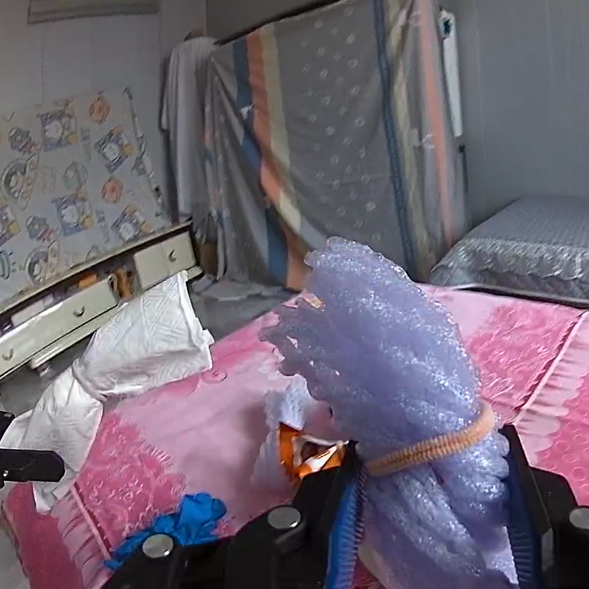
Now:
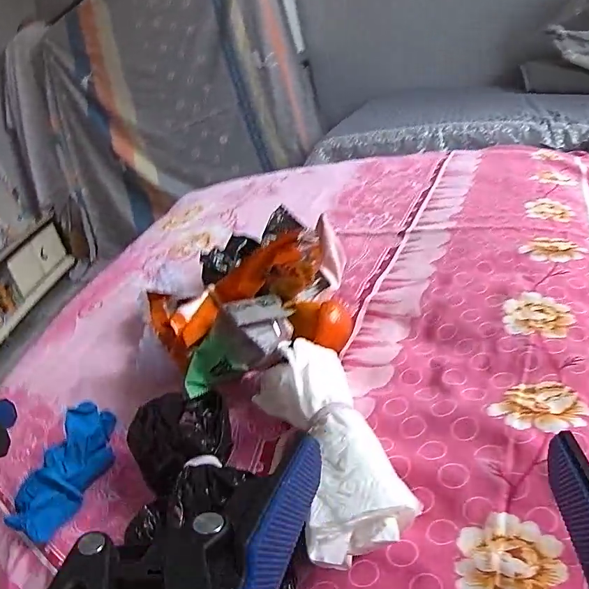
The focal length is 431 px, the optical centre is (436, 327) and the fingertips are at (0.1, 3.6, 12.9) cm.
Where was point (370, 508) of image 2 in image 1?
out of view
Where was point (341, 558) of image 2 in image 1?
out of view
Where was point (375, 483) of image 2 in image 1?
out of view
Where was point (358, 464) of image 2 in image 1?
out of view
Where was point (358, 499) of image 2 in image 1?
out of view
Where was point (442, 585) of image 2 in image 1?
out of view
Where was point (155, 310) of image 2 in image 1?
[284, 440]
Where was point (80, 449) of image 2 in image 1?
[190, 530]
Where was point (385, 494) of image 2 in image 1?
out of view
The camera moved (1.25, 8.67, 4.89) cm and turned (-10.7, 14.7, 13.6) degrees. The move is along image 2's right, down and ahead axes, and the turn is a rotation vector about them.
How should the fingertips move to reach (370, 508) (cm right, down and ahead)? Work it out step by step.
Same point in image 1: out of view, so can't triangulate
Depth ≈ 15.4 cm
Right of the camera ≈ -2.5 cm
Down from the camera ≈ 7.0 cm
Offset = (right, down, depth) - fingertips = (-2.5, 7.0, 15.4) - (0.1, 3.6, 12.9) = (-2.6, 3.4, 2.5) cm
Between the fingers? no
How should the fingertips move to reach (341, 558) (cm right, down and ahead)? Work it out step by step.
Same point in image 1: out of view, so can't triangulate
Depth ≈ 14.5 cm
Right of the camera ≈ -3.6 cm
Down from the camera ≈ 8.9 cm
Offset = (right, down, depth) - fingertips = (-3.6, 8.9, 14.5) - (0.1, 3.6, 12.9) = (-3.7, 5.3, 1.6) cm
Between the fingers? no
